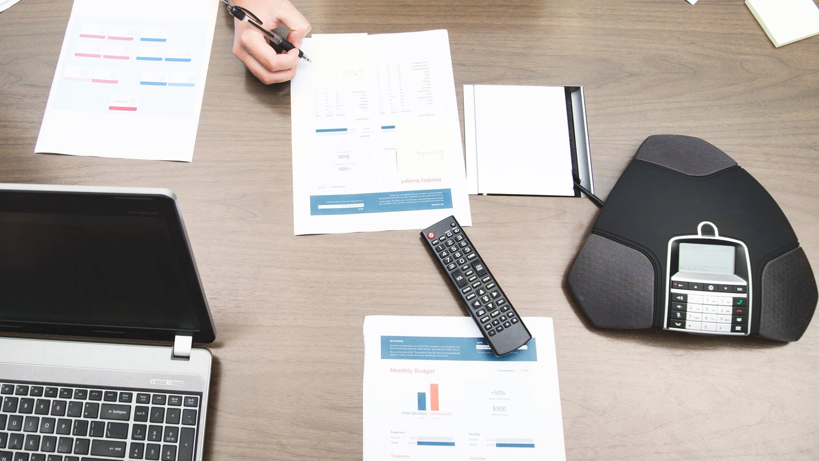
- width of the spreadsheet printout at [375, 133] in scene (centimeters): 21
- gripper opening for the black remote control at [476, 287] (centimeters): 4
